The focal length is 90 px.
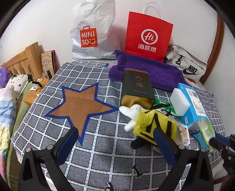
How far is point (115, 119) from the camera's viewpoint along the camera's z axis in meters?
0.215

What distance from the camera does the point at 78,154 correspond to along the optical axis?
151 mm

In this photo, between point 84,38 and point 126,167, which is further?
point 84,38

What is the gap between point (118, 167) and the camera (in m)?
0.143

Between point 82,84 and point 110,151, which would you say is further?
point 82,84

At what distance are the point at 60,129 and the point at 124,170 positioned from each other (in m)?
0.168

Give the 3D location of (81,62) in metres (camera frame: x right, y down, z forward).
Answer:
(-0.165, -0.188, 0.380)

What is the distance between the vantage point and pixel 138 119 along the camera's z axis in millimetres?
175

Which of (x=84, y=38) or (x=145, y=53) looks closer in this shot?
(x=84, y=38)

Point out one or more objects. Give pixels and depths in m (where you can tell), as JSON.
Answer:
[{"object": "red paper bag", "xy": [148, 36], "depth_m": 0.333}, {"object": "yellow plush toy", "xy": [155, 126]}, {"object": "grey Nike pouch", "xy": [189, 64], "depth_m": 0.362}, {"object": "blue box", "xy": [193, 105]}, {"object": "dark green box", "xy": [136, 85], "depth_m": 0.210}, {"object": "purple towel", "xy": [161, 73], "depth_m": 0.388}]

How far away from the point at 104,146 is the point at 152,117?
0.384ft

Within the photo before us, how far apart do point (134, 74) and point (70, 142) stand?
0.733ft

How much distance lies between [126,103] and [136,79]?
0.073 m

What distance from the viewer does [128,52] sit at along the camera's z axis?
423 millimetres

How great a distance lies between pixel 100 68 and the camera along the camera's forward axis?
35.8cm

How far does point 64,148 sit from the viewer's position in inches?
2.72

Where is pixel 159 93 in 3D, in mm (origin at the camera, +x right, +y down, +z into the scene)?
(153, -31, 294)

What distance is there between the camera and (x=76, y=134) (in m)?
0.101
